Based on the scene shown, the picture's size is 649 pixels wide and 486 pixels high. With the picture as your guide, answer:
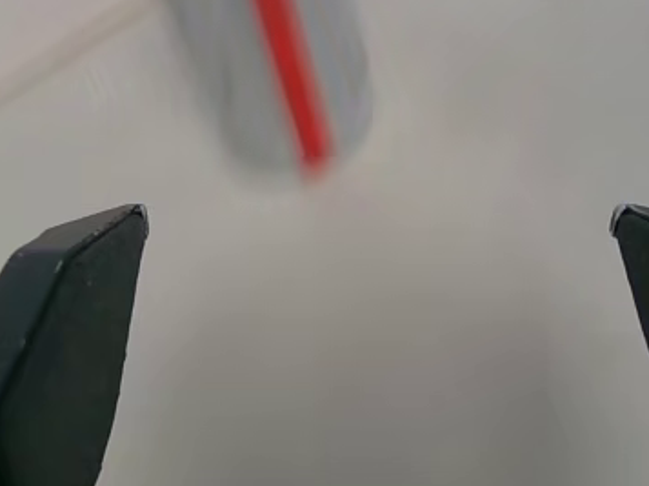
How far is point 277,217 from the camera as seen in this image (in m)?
0.199

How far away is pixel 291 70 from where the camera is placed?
0.184 meters

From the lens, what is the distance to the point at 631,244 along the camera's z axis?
0.102 m

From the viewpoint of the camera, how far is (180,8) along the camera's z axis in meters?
0.171

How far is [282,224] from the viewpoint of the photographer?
0.644 feet

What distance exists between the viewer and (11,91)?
0.841ft

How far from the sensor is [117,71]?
252mm

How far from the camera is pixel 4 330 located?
67mm

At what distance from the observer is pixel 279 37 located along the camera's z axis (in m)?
0.175
